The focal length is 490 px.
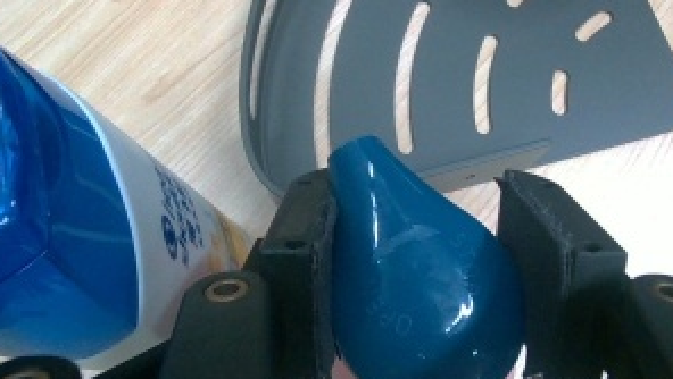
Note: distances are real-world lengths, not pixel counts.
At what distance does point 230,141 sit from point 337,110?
0.180 ft

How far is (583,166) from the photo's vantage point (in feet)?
0.77

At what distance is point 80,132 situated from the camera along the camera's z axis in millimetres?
90

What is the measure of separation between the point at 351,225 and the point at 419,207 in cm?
1.4

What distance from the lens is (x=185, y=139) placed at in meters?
0.25

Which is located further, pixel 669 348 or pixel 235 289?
pixel 235 289

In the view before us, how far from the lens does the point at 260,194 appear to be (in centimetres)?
23.9

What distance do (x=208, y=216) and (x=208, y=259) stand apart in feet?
0.06

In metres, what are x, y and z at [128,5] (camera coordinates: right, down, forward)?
(-0.109, -0.097, 0.268)

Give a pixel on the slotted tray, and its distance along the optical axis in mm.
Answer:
[485, 48], 251 mm

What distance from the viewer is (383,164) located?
0.344ft

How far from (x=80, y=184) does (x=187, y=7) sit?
8.16 inches

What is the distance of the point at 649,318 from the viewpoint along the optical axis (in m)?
0.06

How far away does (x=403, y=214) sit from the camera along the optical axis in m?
0.10

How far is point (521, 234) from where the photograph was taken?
0.299 ft

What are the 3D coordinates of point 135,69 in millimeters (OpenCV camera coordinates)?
(-102, -61, 259)

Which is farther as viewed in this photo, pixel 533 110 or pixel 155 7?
pixel 155 7

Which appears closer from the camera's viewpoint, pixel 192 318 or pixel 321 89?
pixel 192 318
